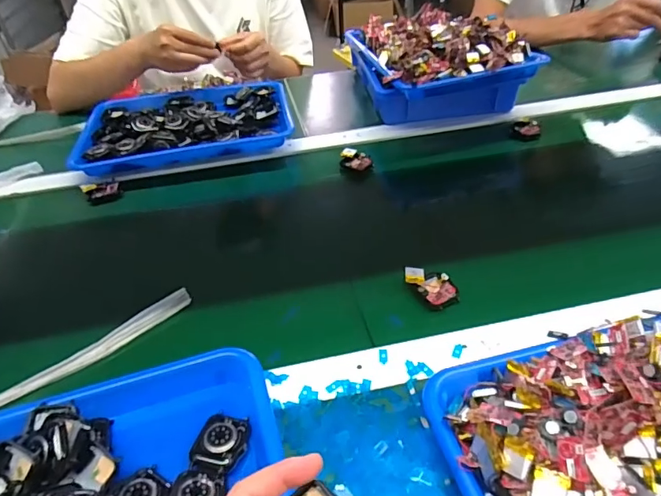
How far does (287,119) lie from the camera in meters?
0.721

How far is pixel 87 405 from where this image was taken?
37.4 centimetres

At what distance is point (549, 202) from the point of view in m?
1.246

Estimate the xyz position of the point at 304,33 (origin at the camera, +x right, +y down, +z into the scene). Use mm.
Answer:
(-58, -468, 1028)

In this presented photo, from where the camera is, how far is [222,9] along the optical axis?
0.924m

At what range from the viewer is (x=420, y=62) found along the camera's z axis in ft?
2.252

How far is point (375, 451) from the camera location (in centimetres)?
35.9

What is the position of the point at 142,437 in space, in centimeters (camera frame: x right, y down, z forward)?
(-15.5, 15.6, 38.8)

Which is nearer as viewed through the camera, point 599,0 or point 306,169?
point 306,169

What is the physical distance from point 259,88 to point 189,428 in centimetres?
61.4

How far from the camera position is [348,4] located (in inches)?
91.34

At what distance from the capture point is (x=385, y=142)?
0.788m

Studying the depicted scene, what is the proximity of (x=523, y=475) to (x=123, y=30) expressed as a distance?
0.962 meters

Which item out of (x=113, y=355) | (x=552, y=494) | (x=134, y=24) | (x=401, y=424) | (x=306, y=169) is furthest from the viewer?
(x=134, y=24)

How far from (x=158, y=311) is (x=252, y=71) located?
0.528m

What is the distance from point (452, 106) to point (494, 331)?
0.441 m

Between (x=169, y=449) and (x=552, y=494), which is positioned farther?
(x=169, y=449)

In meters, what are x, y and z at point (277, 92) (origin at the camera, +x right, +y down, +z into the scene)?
(-0.092, -0.268, 0.810)

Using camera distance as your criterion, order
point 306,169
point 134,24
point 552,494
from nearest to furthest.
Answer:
point 552,494
point 306,169
point 134,24

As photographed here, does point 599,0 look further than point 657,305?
Yes

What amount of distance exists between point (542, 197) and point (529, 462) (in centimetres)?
109.1

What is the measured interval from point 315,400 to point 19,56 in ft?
8.246

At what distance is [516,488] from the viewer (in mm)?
291
